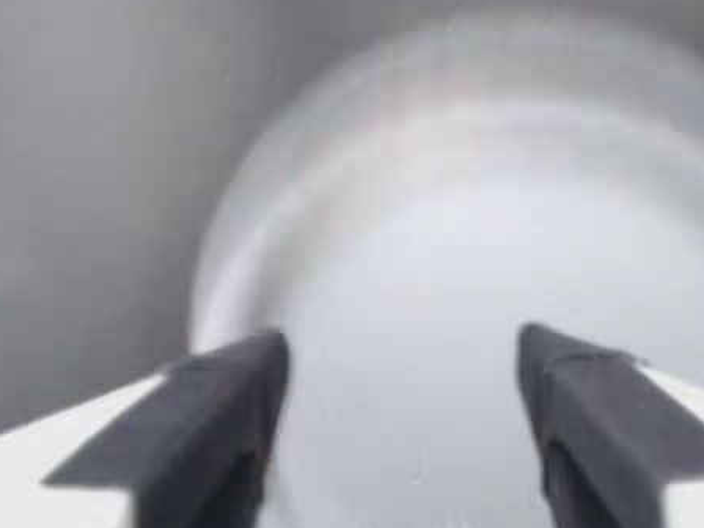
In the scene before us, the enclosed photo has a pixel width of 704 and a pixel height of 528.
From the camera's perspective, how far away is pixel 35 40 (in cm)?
50.9

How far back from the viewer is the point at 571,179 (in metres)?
0.44

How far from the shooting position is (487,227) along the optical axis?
0.43m

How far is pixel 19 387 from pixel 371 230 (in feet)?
0.53

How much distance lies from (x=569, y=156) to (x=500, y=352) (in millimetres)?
96

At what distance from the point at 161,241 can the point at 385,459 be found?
5.65 inches

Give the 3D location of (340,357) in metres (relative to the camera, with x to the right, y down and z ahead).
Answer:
(-0.005, 0.038, 0.410)

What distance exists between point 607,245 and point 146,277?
198mm

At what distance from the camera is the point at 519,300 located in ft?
1.35

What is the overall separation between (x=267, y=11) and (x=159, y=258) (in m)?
0.14

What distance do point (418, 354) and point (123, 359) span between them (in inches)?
4.87

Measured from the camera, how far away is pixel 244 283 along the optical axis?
0.42 meters

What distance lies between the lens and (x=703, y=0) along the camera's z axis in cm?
47.3

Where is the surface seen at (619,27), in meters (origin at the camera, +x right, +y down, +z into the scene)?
(0.126, -0.112, 0.471)

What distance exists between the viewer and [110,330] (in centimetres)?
43.1

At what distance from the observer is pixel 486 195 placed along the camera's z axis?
437 mm

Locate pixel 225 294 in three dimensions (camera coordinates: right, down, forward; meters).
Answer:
(-0.052, 0.013, 0.420)

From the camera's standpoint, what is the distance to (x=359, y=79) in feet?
1.56
